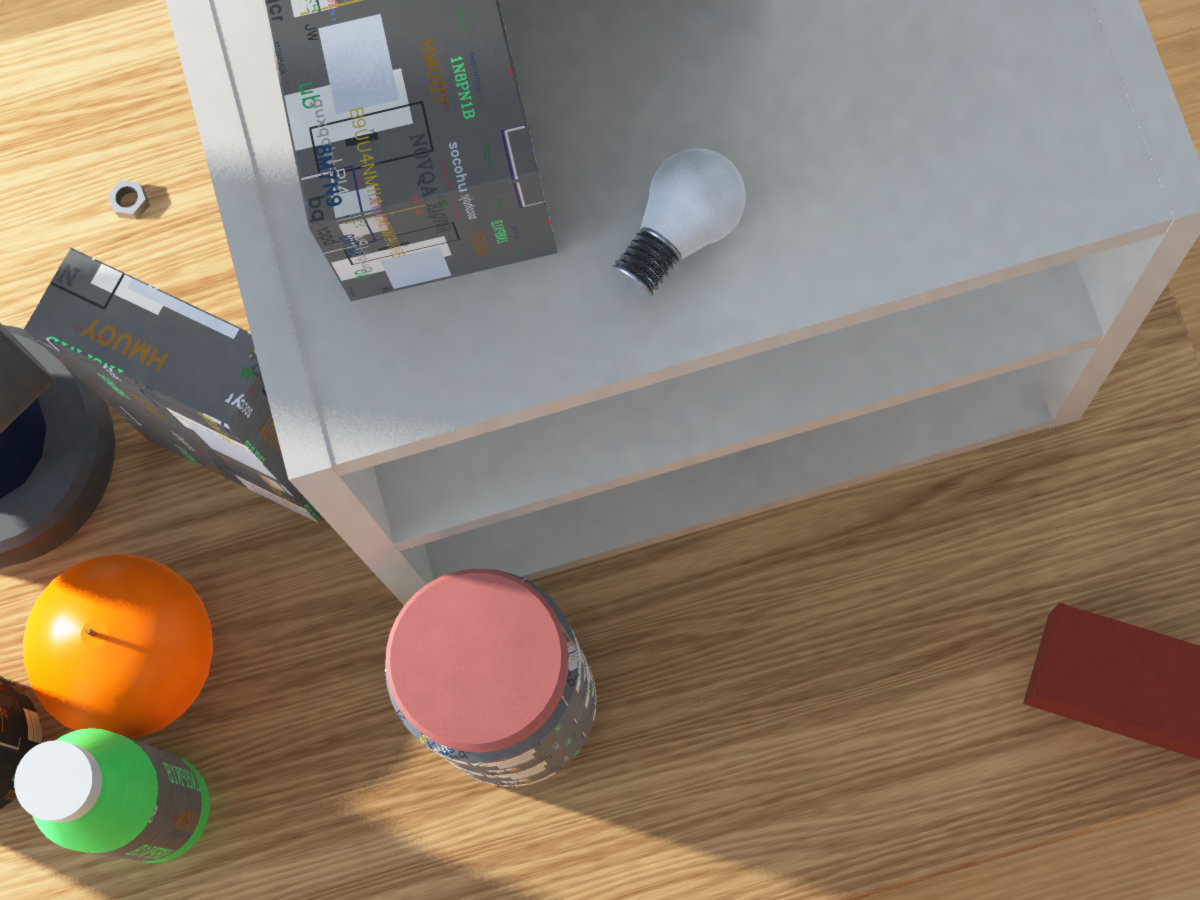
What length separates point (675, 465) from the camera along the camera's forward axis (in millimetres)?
826

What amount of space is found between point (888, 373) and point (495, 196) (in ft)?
0.778

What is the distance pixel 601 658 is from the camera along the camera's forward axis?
951 mm

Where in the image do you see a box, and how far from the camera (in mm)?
[167,372], 805 mm

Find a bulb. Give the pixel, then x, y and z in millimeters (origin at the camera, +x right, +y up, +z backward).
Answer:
(681, 216), at (26, 74, -673)

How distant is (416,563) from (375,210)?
284mm

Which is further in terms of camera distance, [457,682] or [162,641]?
[162,641]

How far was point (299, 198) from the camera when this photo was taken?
2.333 ft

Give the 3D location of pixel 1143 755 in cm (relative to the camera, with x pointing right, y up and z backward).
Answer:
(23.8, -13.4, -92.7)

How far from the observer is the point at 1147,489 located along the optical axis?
3.131ft

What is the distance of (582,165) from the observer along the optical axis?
708mm

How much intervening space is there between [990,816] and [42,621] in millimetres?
418

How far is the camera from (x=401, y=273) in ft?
2.250

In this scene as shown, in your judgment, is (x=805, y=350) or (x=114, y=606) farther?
(x=114, y=606)

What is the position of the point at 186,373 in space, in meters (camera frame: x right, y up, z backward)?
(-0.157, 0.029, -0.804)

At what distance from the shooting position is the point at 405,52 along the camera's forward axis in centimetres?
64.1

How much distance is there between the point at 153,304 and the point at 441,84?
220 millimetres

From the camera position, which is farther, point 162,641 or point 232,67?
point 162,641

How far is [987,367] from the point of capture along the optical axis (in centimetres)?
82.0
